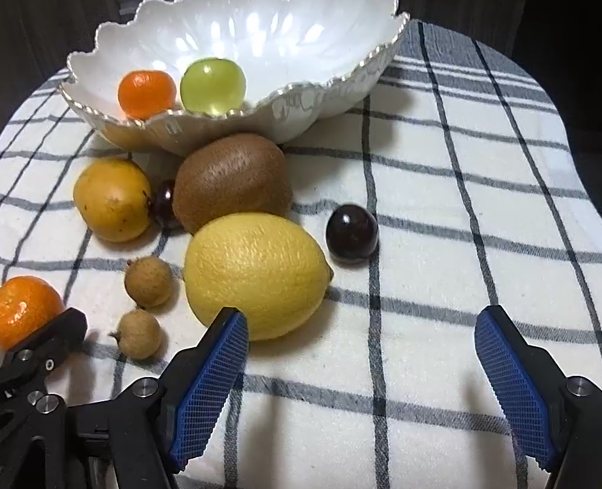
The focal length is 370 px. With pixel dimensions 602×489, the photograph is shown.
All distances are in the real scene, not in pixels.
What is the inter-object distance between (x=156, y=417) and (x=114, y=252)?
0.155m

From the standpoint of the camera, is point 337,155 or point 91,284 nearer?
point 91,284

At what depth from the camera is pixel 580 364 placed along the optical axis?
0.457 ft

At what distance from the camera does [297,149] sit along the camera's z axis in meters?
0.248

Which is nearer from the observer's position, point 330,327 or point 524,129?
point 330,327

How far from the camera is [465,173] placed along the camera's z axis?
22.3 cm

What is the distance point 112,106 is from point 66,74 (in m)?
0.211

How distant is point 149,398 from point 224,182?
0.114 m

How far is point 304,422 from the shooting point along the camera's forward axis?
0.144m

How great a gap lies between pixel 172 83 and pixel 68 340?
0.195 meters

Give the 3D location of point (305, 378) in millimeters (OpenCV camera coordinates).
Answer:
(1, 58, 156)

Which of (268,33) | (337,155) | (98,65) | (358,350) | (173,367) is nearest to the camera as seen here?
(173,367)

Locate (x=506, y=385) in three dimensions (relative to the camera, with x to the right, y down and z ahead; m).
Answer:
(0.053, 0.039, 0.083)

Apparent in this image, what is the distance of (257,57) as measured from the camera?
0.329m

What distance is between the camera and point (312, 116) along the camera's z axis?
203 millimetres

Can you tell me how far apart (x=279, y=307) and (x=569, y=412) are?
10.4cm

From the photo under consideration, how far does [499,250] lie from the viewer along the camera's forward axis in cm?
18.6

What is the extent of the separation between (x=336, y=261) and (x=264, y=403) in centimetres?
8.1

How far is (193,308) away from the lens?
0.146 metres

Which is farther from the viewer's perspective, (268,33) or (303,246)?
(268,33)

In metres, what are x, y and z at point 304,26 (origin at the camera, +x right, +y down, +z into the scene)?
(-0.003, -0.216, 0.328)

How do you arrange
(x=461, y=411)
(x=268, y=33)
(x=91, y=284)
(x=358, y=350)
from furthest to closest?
1. (x=268, y=33)
2. (x=91, y=284)
3. (x=358, y=350)
4. (x=461, y=411)

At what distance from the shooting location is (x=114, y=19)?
754 millimetres
